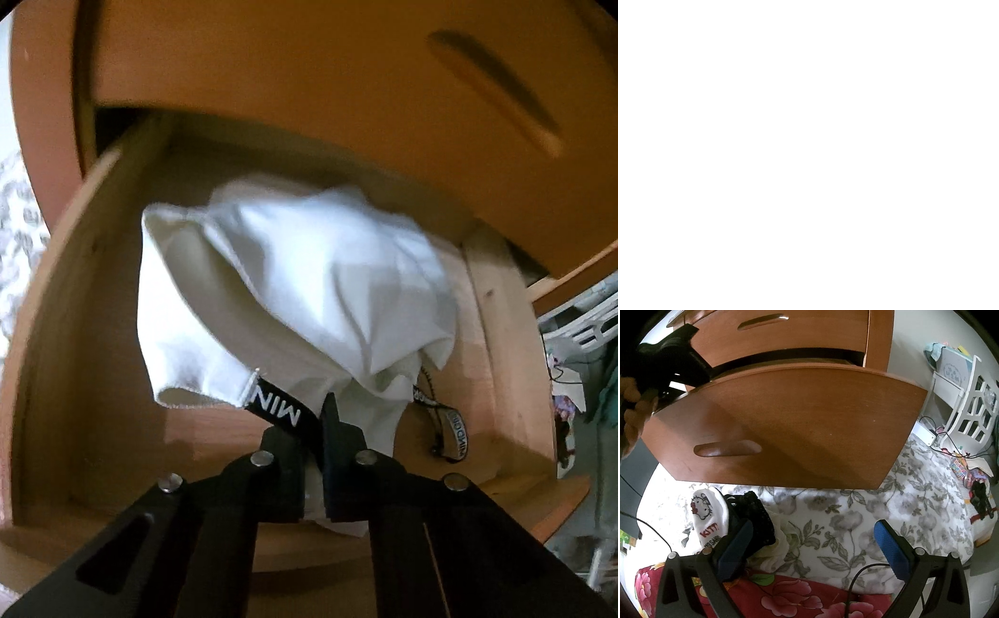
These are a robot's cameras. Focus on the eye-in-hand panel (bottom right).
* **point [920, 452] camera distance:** 15.6 inches.
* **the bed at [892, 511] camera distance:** 11.2 inches.
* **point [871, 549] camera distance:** 9.5 inches.
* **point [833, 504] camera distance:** 11.9 inches.
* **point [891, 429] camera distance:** 4.2 inches.
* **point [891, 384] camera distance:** 3.0 inches.
